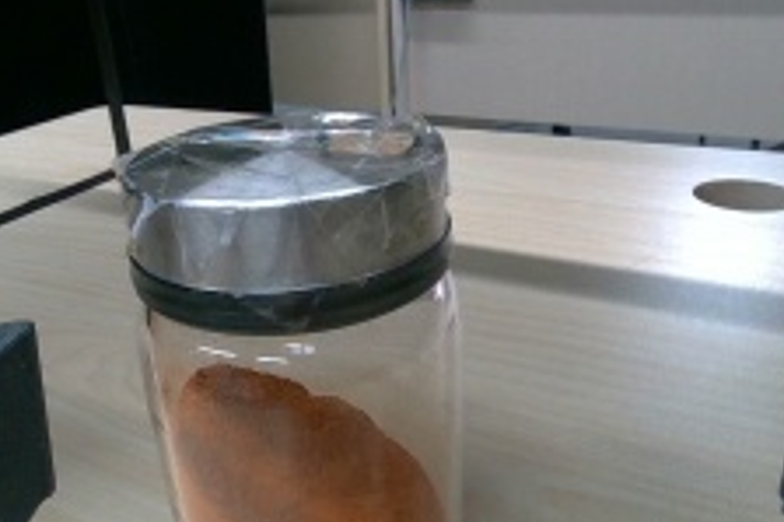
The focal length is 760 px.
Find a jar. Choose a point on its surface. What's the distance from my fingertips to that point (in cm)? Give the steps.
Where the fingertips would meet: at (402, 338), depth ≈ 11.2 cm
Jar: at (288, 218), depth ≈ 14.6 cm
Forward = object depth − fingertip depth = 14.6 − 11.2 = 3.4 cm
Right of the fingertips ≈ -1.9 cm
Down from the fingertips ≈ -2.1 cm
Straight-line distance = √(forward² + right² + down²) = √(3.4² + (-1.9)² + (-2.1)²) = 4.4 cm
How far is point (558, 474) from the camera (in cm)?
28.1
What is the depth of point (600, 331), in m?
0.376
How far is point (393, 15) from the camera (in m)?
1.827
